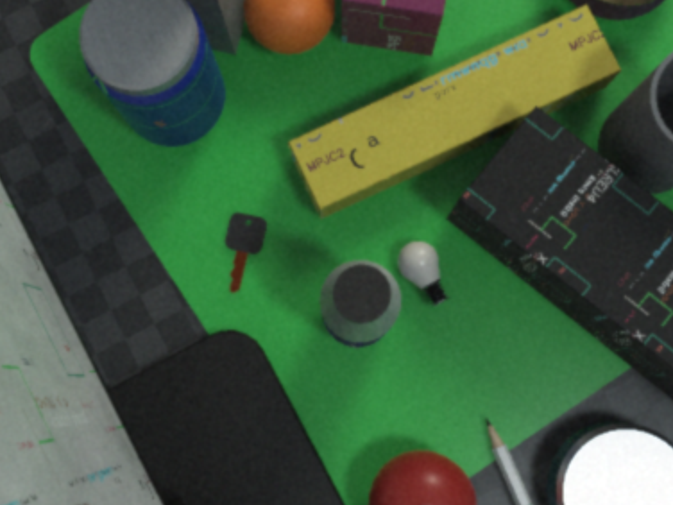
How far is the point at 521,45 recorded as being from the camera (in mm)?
636

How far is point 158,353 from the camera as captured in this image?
0.650 m

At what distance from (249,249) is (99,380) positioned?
0.161m

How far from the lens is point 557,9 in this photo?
2.225 ft

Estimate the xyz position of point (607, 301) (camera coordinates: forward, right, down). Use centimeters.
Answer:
(58.0, 15.7, 2.9)

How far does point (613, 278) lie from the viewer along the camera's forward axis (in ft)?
1.908

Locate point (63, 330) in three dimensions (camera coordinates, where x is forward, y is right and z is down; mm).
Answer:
(508, -142, 41)

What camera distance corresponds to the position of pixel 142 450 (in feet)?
2.065

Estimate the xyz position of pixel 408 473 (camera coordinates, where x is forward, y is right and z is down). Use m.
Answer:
(0.585, 0.043, 0.131)

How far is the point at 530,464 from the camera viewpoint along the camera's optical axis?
641 mm

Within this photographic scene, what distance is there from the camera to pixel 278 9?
0.623 m

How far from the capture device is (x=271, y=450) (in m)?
0.629

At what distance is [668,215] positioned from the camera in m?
0.586
